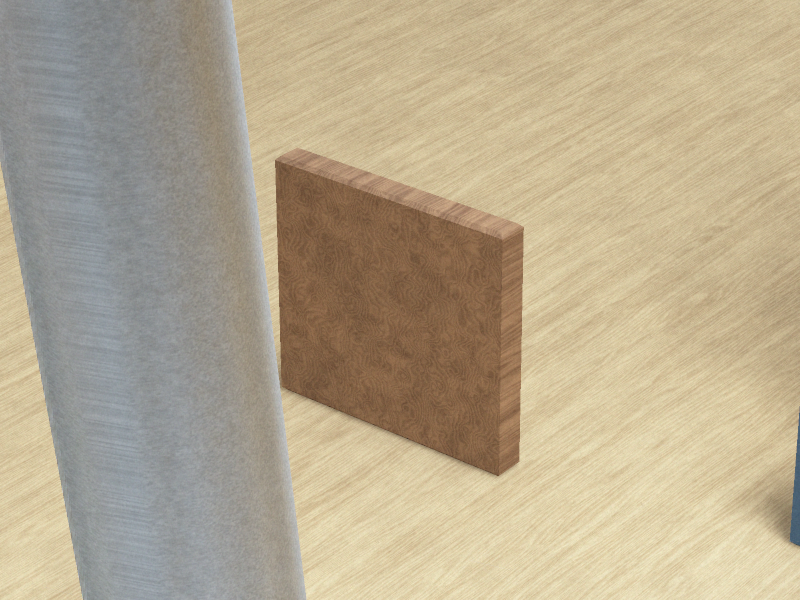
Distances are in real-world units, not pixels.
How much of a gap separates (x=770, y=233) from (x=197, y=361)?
238.4 cm

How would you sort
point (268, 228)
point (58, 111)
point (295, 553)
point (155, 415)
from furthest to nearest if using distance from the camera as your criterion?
1. point (268, 228)
2. point (295, 553)
3. point (155, 415)
4. point (58, 111)

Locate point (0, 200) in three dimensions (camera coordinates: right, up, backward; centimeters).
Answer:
(-44.5, 11.1, -303.1)

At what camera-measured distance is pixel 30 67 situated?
56.5cm

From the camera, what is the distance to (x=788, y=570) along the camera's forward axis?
7.784 ft

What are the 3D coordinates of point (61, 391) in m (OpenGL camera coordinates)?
(-0.077, -0.021, -0.622)

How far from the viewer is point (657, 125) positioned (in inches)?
126.04

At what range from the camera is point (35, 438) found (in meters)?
2.576

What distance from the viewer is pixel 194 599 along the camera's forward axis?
2.124 ft

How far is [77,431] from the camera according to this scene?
62.6 cm

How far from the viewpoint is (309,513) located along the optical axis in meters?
2.457

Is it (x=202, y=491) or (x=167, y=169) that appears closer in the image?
(x=167, y=169)

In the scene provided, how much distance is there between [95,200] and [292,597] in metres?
0.135

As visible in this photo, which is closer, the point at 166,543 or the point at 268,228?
the point at 166,543

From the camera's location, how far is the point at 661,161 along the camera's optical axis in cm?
311.4

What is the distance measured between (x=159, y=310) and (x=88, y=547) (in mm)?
80

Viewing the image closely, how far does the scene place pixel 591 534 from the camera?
7.955 ft

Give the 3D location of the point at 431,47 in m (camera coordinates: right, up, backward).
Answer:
(0.040, 0.317, -3.413)

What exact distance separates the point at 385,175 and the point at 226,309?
97.64 inches

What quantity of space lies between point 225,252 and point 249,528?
7.7 centimetres

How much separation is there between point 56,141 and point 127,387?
0.212 feet

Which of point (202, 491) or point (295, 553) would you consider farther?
point (295, 553)

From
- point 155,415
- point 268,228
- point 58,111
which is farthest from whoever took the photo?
point 268,228
